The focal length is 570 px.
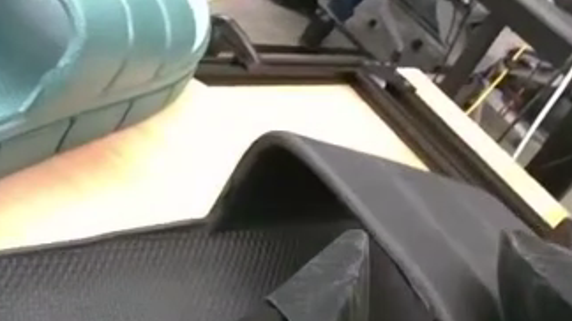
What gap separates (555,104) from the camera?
2.793 ft

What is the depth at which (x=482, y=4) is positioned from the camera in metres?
0.970

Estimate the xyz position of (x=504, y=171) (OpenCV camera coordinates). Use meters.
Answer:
(0.264, 0.014, 0.664)

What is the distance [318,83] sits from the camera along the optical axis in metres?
0.667

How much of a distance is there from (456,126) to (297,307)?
2.209ft

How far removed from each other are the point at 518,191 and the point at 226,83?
34.9cm

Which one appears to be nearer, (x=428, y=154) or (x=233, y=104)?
(x=233, y=104)

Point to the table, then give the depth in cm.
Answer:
[534,4], 86.8 cm

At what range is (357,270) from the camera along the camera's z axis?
87 millimetres

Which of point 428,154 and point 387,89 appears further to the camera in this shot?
point 387,89

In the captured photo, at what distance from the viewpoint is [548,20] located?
84.2 cm

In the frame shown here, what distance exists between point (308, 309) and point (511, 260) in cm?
3.7

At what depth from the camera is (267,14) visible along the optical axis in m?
2.967

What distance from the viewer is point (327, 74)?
0.669 meters

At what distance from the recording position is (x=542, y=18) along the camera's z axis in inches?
33.33

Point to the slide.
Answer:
(419, 249)

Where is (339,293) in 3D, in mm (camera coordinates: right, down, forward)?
(8, 18, 78)

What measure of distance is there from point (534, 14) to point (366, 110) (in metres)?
0.391
